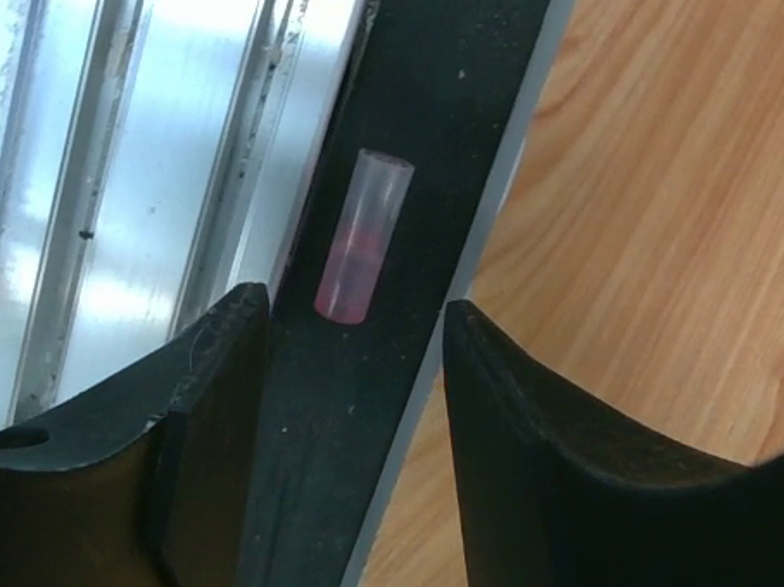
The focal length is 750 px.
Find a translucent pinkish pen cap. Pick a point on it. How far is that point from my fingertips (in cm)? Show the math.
Where the fingertips would meet: at (353, 311), depth ≈ 14.9 cm
Translucent pinkish pen cap: at (382, 171), depth ≈ 16.4 cm
Forward = object depth - fingertip depth = 16.4 - 14.9 = 1.5 cm
Right of the fingertips ≈ 0.6 cm
Down from the fingertips ≈ -2.9 cm
Straight-line distance = √(forward² + right² + down²) = √(1.5² + 0.6² + (-2.9)²) = 3.3 cm
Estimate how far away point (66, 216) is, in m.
0.154
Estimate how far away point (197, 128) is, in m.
0.151
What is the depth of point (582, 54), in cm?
14.8
